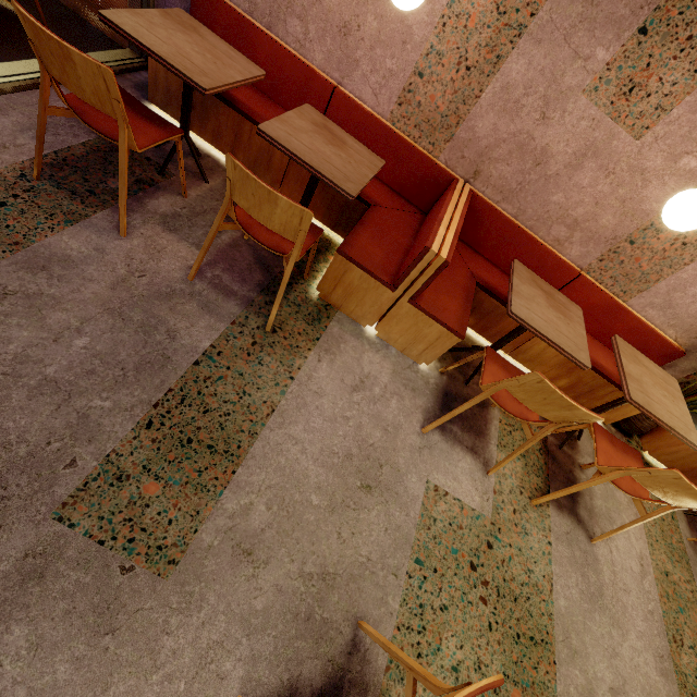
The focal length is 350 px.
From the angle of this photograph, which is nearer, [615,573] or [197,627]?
[197,627]

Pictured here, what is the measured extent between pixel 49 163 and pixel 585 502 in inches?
169

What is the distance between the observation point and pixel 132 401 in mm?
1620

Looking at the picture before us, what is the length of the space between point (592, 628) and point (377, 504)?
1571 mm

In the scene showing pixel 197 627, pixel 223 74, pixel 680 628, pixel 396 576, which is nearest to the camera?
pixel 197 627

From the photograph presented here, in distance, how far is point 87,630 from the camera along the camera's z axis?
3.91ft

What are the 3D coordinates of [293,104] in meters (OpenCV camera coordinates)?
(-0.44, -1.94, 2.77)

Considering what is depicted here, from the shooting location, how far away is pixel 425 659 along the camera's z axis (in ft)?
5.27

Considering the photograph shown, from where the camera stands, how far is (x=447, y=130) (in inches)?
102

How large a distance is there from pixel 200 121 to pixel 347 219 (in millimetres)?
1352

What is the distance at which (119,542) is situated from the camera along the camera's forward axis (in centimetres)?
134

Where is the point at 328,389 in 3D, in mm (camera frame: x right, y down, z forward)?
(-124, 251, 2141)

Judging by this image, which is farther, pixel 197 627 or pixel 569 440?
pixel 569 440

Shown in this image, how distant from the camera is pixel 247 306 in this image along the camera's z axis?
2191 millimetres

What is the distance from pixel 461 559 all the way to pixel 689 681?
1825 mm

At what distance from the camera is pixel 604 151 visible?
93.0 inches

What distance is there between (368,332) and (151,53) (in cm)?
199

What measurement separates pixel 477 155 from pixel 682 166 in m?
1.28

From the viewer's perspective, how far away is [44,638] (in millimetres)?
1140

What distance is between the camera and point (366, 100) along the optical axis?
2656 millimetres

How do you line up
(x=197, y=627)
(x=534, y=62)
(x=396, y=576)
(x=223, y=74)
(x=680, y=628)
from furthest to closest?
(x=680, y=628), (x=534, y=62), (x=223, y=74), (x=396, y=576), (x=197, y=627)

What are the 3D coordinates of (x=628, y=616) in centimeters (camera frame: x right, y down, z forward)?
(182, 175, 227)

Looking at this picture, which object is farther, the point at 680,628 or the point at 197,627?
the point at 680,628
